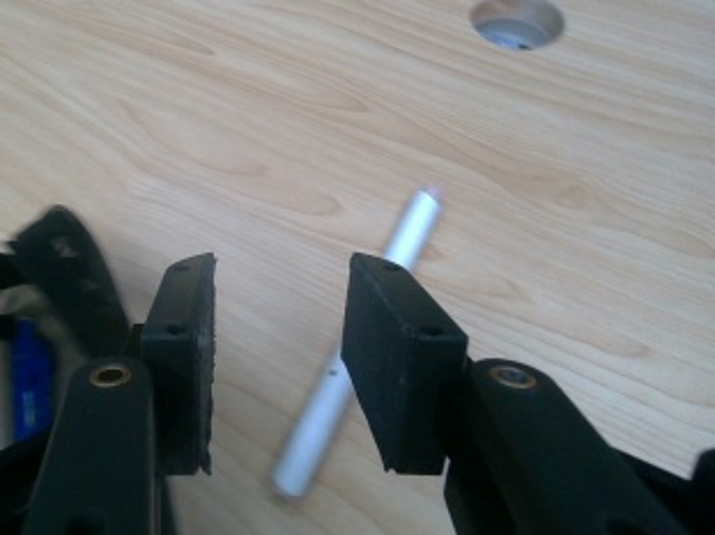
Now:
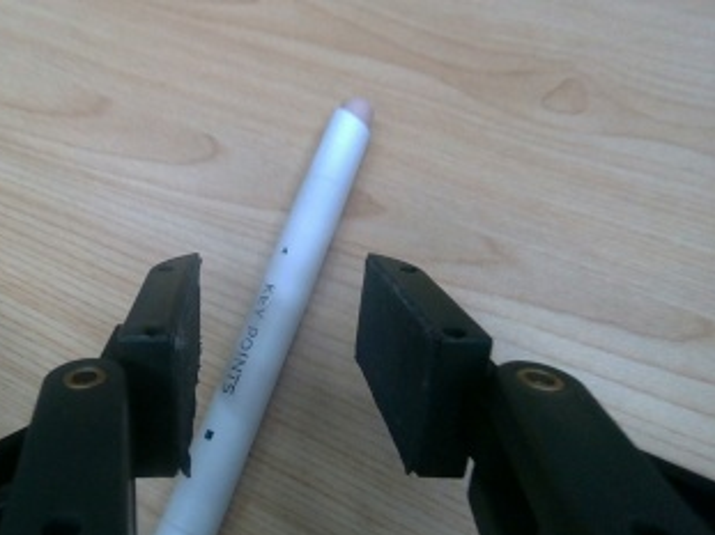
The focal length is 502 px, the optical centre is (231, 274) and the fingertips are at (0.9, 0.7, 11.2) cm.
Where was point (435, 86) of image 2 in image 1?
[484, 181]
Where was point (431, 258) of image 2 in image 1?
[471, 290]
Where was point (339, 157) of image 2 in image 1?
[418, 219]
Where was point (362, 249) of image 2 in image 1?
[429, 279]
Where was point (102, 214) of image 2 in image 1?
[264, 241]
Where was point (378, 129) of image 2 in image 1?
[445, 206]
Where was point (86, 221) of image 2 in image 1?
[253, 244]
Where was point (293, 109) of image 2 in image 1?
[389, 186]
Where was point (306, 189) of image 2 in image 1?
[395, 238]
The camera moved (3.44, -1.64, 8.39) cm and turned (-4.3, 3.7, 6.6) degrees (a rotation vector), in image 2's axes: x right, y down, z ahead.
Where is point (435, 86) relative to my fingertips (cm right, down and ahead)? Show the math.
In image 1: (484, 181)
Lens distortion: small
Corrected for the turn = (484, 181) rotated by (4.3, -3.7, -6.6) degrees = (435, 118)
Shift in y = 118 - 86 = 32 px
Pixels from centre = 118 - 274 = -156 px
Depth = (focal length * move down - pixels from centre * move ahead) / shift = (502 * (-1.64) - (-156) * 8.39) / 32 = (-823.28 - (-1308.84)) / 32 = 485.56 / 32 = 15.2 cm
Right of the camera = (x - centre x) * depth / focal length = (435 - 231) * 15.2 / 502 = 6.2 cm
Down from the camera = (y - centre y) * depth / focal length = (86 - 274) * 15.2 / 502 = -5.7 cm
Offset = (right, down, depth) - fingertips = (6.2, -5.7, 15.2) - (0.9, 0.7, 11.2) = (5.3, -6.4, 4.0) cm
If I closed now, would that point be between the fingertips? no
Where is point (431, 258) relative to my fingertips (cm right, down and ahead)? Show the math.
In image 1: (471, 290)
Lens distortion: small
Corrected for the turn = (471, 290) rotated by (4.3, -3.7, -6.6) degrees = (431, 227)
Shift in y = 227 - 258 = -31 px
Pixels from centre = 227 - 274 = -47 px
Depth = (focal length * move down - pixels from centre * move ahead) / shift = (502 * (-1.64) - (-47) * 8.39) / (-31) = (-823.28 - (-394.33)) / (-31) = -428.95 / (-31) = 13.8 cm
Right of the camera = (x - centre x) * depth / focal length = (431 - 231) * 13.8 / 502 = 5.5 cm
Down from the camera = (y - centre y) * depth / focal length = (258 - 274) * 13.8 / 502 = -0.4 cm
Offset = (right, down, depth) - fingertips = (5.5, -0.4, 13.8) - (0.9, 0.7, 11.2) = (4.6, -1.1, 2.6) cm
If I closed now, would that point be between the fingertips? no
